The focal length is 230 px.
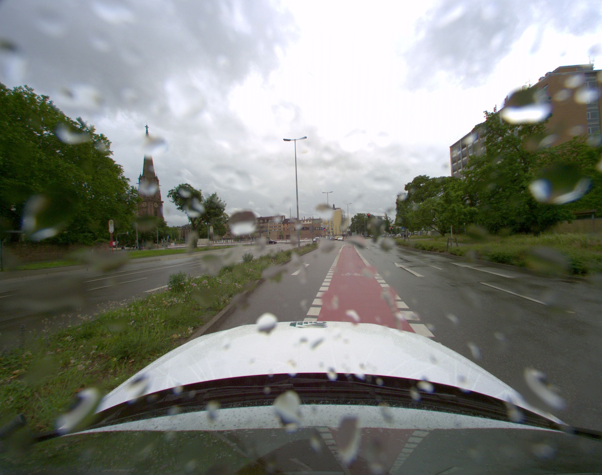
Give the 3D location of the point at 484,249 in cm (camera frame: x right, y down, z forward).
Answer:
(999, 74, 1253)

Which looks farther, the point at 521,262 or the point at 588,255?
the point at 521,262

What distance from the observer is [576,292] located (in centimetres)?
581

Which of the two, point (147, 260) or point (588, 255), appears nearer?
point (588, 255)

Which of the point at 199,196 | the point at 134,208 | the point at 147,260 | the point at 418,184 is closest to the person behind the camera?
the point at 147,260

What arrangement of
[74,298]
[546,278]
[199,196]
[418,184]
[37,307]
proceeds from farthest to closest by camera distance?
1. [418,184]
2. [199,196]
3. [546,278]
4. [74,298]
5. [37,307]

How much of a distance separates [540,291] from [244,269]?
9407 mm

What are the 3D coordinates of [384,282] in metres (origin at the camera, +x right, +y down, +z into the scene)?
(2.63, 1.52, 7.47)

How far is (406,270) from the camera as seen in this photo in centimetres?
988

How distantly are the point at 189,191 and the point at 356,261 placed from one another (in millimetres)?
31584

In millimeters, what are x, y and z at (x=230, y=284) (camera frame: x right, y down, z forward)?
(-2043, 1314, 6131)

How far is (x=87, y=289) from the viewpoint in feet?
27.4

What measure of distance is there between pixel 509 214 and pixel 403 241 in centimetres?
1178

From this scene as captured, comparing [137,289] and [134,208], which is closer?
[137,289]

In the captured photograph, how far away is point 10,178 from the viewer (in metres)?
19.7

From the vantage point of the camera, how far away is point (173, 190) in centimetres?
3641

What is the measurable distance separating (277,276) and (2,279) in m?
14.4

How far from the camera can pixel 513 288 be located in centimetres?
634

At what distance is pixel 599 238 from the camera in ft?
46.0

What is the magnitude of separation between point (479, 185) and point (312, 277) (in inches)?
1124

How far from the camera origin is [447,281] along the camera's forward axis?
7432 mm

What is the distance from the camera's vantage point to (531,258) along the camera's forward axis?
9.19 metres

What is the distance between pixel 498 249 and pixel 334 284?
1000 cm
